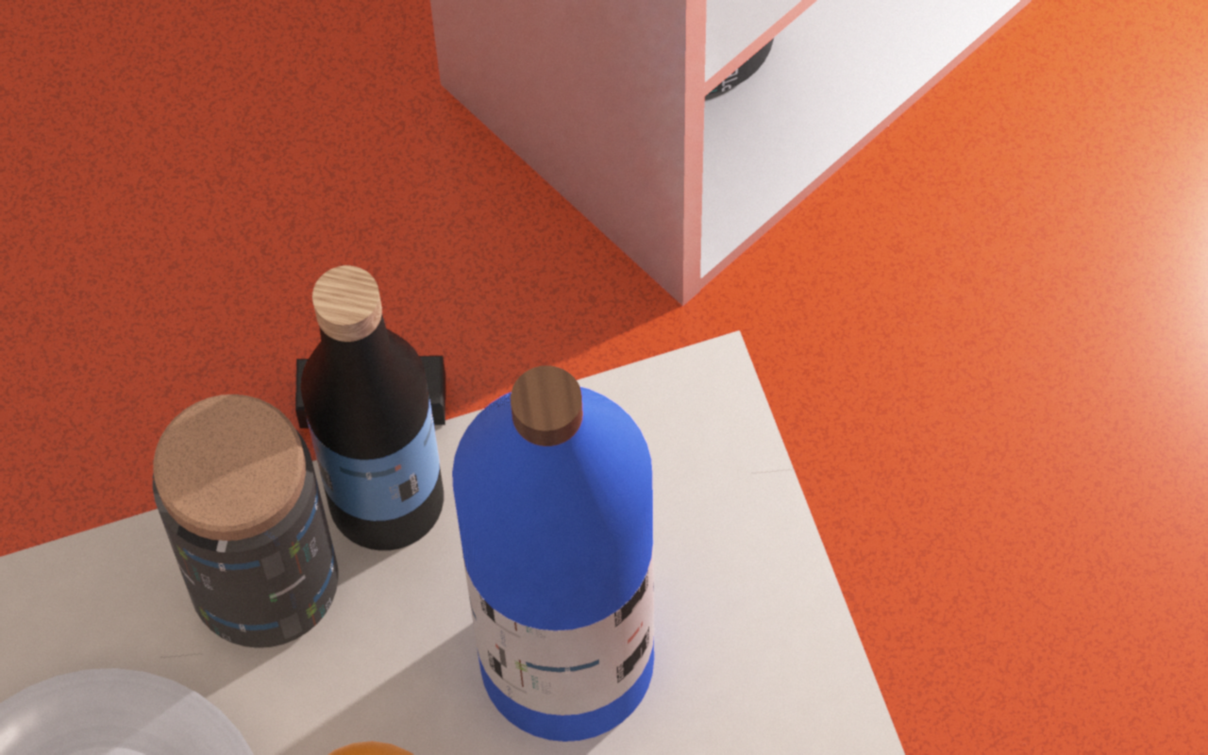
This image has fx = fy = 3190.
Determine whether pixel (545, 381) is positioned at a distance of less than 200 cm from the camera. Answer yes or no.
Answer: Yes
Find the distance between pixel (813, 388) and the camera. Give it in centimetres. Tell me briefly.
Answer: That's 167 cm.
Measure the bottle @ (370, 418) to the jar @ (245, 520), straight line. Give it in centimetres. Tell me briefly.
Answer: I get 8 cm.
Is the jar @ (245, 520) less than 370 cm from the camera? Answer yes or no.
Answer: Yes
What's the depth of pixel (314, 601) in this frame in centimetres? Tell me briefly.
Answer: Depth: 159 cm.
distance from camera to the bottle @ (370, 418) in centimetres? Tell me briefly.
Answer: It's 150 cm away.
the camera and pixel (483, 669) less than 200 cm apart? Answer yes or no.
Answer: Yes
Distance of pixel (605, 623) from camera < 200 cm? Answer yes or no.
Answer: Yes
